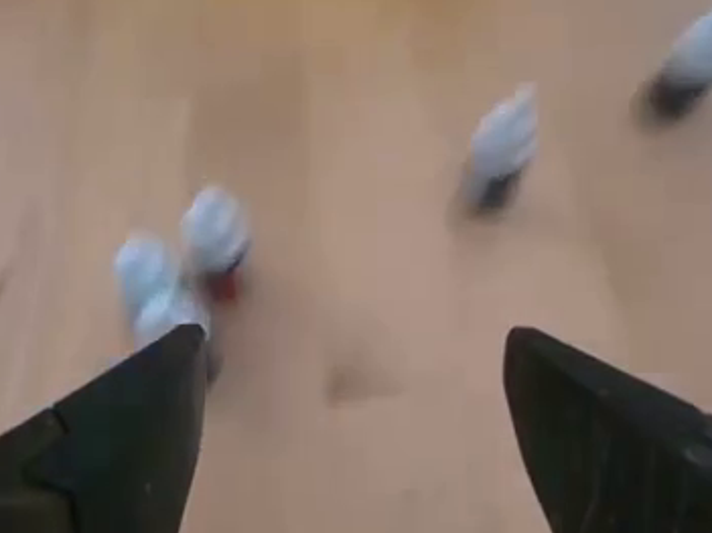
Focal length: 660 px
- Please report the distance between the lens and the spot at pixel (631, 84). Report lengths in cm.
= 26.1
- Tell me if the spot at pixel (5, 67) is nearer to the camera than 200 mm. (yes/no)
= no
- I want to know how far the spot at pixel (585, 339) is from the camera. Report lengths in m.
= 0.212
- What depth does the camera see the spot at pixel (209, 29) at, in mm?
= 268
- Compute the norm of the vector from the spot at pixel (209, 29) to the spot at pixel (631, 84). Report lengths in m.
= 0.170
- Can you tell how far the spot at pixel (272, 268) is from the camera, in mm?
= 219
